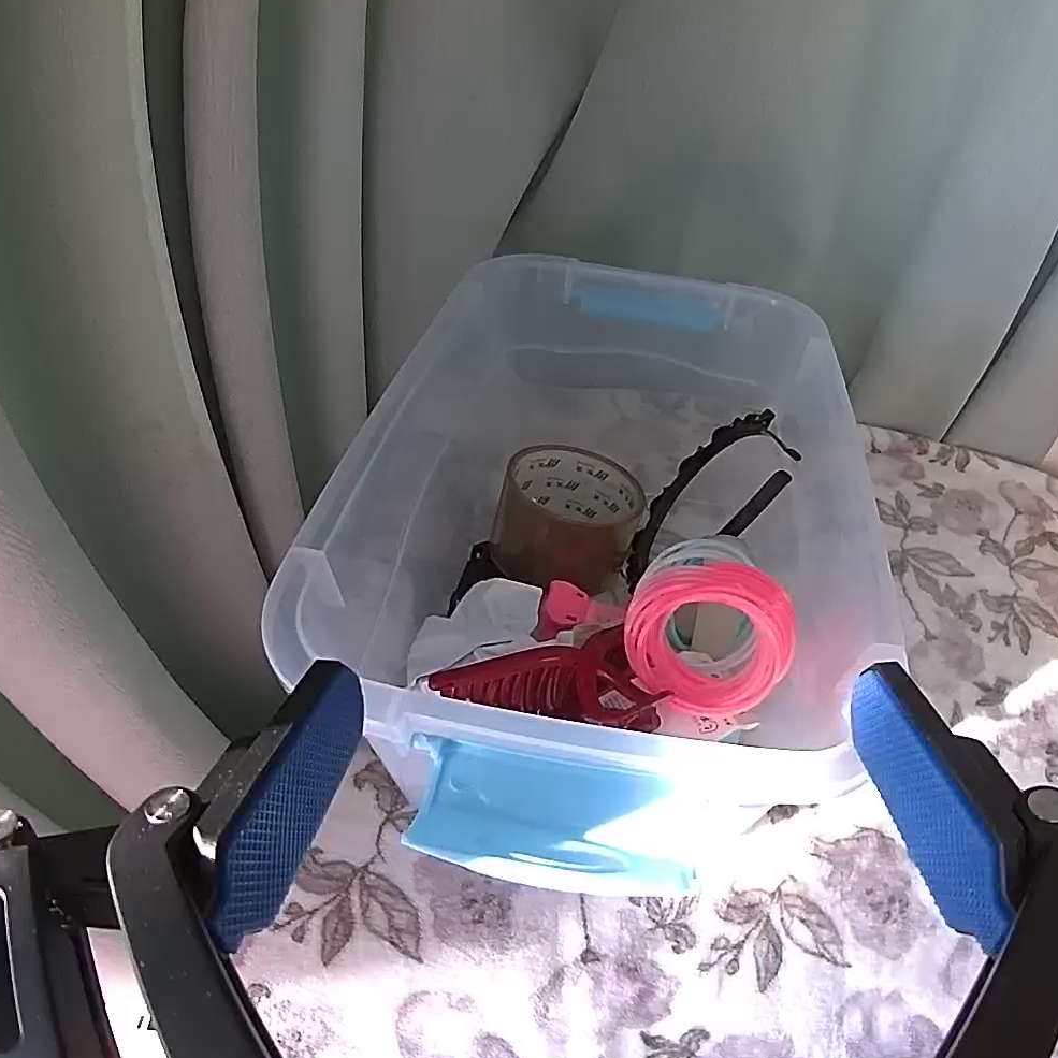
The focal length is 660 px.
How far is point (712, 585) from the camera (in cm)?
25.1
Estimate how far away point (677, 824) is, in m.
0.188
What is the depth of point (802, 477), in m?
0.320
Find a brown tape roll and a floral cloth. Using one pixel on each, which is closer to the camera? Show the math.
Brown tape roll: pixel (573, 508), depth: about 37.4 cm
Floral cloth: pixel (435, 1002), depth: about 22.4 cm
Compare the depths: 22.4 < 37.4
Answer: floral cloth
